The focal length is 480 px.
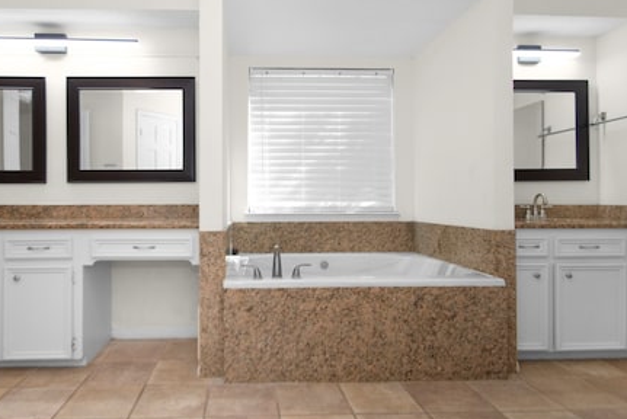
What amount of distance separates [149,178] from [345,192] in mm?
1568

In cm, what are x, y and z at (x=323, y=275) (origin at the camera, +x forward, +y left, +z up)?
(375, -7, -50)

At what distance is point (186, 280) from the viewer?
11.8 ft

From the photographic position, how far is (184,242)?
298 cm

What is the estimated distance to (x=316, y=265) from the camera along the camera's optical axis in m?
3.74

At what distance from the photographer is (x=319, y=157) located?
13.0ft

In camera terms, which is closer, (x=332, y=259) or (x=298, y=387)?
(x=298, y=387)

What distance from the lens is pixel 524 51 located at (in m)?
3.78

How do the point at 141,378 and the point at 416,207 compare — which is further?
the point at 416,207

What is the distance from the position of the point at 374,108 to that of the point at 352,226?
3.22ft

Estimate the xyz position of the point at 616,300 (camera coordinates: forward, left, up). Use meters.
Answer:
(3.40, -1.94, -0.58)

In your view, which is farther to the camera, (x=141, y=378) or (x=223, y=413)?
(x=141, y=378)

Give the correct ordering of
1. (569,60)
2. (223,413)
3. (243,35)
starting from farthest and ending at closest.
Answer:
(569,60)
(243,35)
(223,413)

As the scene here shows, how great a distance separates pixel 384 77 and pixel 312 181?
3.40 ft

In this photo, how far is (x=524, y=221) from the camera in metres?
3.32

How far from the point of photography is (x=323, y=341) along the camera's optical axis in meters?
2.76

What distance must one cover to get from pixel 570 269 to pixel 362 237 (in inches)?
55.4

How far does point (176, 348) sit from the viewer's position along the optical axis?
11.1ft

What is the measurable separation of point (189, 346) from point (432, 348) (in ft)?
5.44

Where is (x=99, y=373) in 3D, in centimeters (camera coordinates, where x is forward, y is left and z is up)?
(285, 130, -99)

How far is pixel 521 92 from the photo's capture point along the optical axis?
3.89 m

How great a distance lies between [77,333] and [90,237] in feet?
1.96

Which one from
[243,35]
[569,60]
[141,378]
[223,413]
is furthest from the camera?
[569,60]
